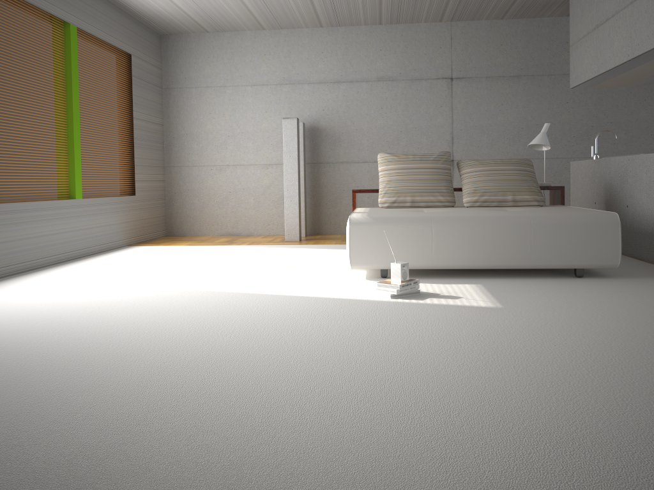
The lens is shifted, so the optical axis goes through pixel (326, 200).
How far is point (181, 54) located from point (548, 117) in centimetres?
561

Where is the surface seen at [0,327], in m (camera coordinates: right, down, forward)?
(-1.88, 0.74, 3.25)

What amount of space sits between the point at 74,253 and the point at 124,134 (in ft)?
7.65

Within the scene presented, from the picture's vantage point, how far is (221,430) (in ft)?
6.03

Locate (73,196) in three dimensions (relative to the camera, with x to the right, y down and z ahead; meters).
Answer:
(-2.81, -0.04, 6.26)

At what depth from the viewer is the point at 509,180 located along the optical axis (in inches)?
224

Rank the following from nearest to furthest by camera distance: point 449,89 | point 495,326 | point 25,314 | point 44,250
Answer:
point 495,326, point 25,314, point 44,250, point 449,89

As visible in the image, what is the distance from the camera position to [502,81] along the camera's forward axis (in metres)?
8.31

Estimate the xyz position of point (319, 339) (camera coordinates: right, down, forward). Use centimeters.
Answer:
(-4, 71, 289)

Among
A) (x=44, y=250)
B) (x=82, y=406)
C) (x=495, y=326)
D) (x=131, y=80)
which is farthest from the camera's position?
(x=131, y=80)

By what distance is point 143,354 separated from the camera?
2.69 metres

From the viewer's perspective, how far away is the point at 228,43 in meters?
8.69

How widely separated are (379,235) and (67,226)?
11.7 feet

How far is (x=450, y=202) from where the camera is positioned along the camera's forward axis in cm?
577

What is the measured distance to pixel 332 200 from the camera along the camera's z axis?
8.61 m

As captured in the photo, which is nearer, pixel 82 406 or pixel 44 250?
pixel 82 406

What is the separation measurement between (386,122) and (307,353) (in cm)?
622

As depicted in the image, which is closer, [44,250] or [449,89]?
[44,250]

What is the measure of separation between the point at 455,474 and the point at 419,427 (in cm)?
30

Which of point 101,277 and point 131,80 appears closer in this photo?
point 101,277

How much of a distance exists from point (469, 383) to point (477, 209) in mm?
3261

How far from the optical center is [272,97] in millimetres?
8646

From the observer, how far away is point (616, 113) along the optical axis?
322 inches
